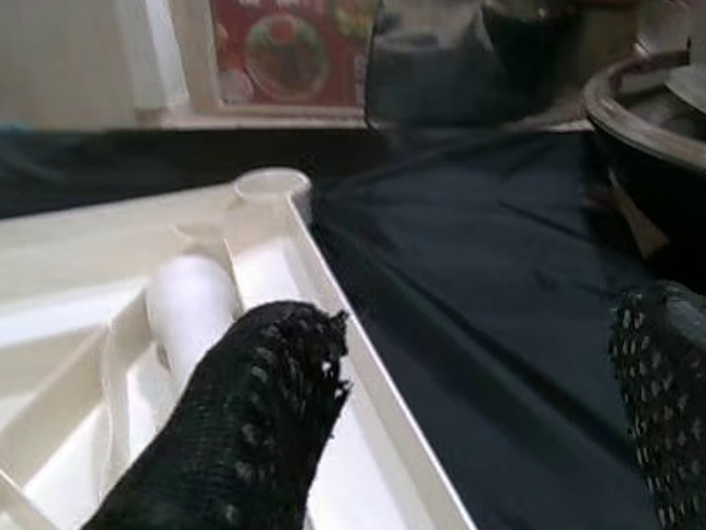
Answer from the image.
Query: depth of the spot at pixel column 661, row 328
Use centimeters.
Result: approximately 8.1 centimetres
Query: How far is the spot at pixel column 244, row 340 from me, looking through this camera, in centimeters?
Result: approximately 8.3 centimetres
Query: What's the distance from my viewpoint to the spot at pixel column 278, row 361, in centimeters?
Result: approximately 8.2 centimetres
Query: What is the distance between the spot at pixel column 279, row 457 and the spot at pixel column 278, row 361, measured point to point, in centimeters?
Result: approximately 1.2 centimetres
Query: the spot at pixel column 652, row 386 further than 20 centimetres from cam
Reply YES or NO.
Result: NO
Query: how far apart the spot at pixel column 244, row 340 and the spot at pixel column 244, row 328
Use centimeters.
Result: approximately 0.3 centimetres
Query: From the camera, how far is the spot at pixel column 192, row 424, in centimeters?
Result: approximately 6.9 centimetres
